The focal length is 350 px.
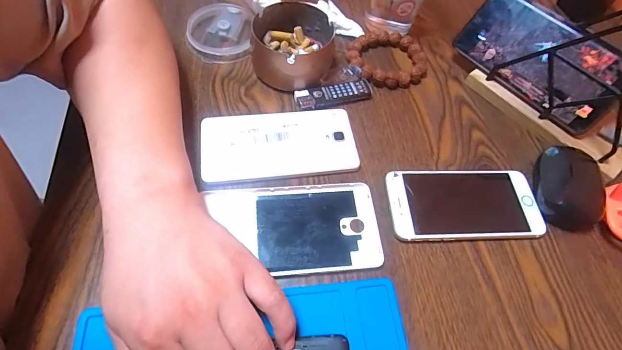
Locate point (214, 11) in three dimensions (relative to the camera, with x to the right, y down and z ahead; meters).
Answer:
(-0.114, -0.193, 0.411)

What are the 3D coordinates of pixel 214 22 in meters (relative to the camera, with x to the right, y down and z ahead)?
(-0.111, -0.176, 0.401)

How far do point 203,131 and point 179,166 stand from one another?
0.234 ft

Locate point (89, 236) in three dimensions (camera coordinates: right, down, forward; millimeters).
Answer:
(-178, 49, 278)

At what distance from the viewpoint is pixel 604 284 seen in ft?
0.95

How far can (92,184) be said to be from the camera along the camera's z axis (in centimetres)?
30.0

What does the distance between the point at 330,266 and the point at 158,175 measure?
14.6 centimetres

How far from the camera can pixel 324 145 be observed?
330 mm

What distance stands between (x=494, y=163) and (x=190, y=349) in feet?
1.01

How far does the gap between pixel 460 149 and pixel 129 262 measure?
0.30 meters

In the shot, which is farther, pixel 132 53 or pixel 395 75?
pixel 395 75

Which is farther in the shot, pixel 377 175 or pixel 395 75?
pixel 395 75

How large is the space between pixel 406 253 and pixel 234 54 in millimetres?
275

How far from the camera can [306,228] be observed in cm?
29.2

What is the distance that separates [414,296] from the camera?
0.893ft

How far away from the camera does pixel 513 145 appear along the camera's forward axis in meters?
0.35

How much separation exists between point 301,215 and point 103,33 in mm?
218

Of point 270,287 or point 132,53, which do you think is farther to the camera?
point 132,53

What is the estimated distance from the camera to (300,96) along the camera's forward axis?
1.179 feet

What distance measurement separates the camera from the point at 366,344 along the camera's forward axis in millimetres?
251

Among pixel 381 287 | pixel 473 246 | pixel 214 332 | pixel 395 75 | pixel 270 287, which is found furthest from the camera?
pixel 395 75

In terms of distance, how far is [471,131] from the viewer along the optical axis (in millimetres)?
360

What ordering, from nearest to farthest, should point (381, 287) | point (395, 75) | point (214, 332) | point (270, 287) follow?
point (214, 332)
point (270, 287)
point (381, 287)
point (395, 75)
